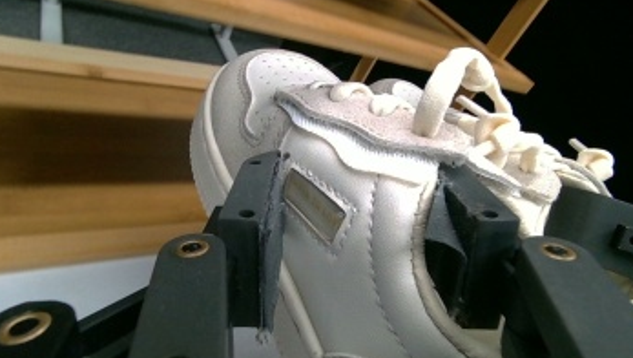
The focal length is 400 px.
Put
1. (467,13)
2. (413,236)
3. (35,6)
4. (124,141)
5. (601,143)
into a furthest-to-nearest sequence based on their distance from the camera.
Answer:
(35,6) → (467,13) → (601,143) → (124,141) → (413,236)

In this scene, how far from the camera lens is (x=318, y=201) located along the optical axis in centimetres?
9.5

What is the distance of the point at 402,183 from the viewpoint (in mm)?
91

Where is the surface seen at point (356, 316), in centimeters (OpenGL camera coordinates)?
(0.9, -3.0, -8.7)

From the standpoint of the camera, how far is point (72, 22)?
61.01 inches

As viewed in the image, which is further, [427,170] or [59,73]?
[59,73]

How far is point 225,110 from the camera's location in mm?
138

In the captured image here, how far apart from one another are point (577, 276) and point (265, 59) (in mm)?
130

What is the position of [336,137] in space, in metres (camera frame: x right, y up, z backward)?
(0.005, 0.010, -0.099)

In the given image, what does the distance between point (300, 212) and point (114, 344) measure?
0.155ft

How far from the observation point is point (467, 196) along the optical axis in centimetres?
8.3

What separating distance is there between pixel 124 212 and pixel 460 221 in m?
0.277

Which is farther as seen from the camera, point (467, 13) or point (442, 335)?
point (467, 13)

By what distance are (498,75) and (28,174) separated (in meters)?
0.364

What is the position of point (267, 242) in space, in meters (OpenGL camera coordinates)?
(-0.010, -0.013, -0.080)

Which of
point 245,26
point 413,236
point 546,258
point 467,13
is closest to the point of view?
point 546,258

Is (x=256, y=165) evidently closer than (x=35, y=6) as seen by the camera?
Yes

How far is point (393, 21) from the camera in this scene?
30.3 cm

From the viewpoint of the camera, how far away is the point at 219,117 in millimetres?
138

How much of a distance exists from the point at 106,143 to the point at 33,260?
123 mm

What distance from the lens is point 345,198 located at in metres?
0.092

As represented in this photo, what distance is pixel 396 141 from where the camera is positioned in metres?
0.094
